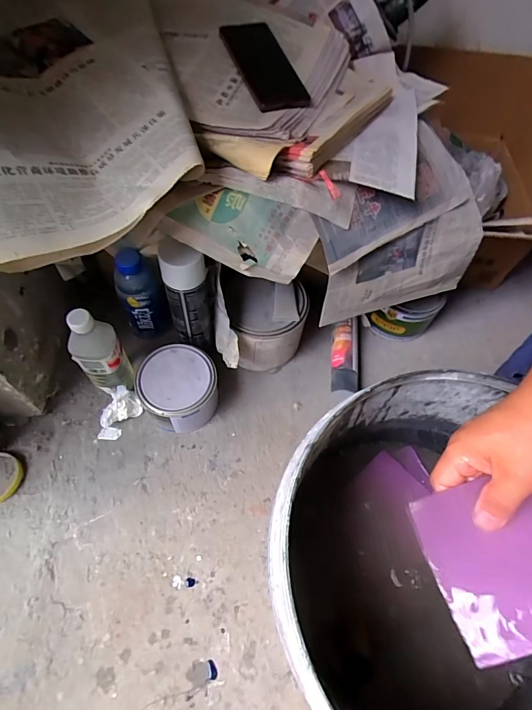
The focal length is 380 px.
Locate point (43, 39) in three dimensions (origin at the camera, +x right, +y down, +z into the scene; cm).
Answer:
(-29.3, -41.5, 50.5)

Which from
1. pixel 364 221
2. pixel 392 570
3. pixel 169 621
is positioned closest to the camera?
pixel 392 570

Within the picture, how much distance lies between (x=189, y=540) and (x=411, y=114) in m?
0.740

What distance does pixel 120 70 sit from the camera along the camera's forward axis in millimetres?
465

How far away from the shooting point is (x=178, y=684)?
1.726 ft

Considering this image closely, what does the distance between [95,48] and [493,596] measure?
718 mm

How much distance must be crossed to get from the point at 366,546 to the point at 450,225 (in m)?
0.465

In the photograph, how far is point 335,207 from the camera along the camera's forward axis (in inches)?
18.83

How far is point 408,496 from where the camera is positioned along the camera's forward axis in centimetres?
47.1

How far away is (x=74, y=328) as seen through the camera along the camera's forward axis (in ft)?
1.727

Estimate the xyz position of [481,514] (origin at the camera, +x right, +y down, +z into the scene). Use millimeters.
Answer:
(168, 124, 299)

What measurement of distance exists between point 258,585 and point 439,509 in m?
0.390

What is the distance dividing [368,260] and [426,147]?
0.609ft

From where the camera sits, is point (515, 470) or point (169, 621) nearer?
point (515, 470)

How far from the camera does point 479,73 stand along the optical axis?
82.4 centimetres

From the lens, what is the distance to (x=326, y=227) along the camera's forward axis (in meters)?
0.479

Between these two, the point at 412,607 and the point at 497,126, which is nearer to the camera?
the point at 412,607

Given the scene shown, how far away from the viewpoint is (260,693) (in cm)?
52.7

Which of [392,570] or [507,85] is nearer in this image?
[392,570]

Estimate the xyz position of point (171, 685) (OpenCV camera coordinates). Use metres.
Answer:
(-0.129, 0.452, 0.524)

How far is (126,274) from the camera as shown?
24.52 inches

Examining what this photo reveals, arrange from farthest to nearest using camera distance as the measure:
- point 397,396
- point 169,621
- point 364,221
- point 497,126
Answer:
1. point 497,126
2. point 169,621
3. point 364,221
4. point 397,396

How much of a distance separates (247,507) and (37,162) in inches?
21.65
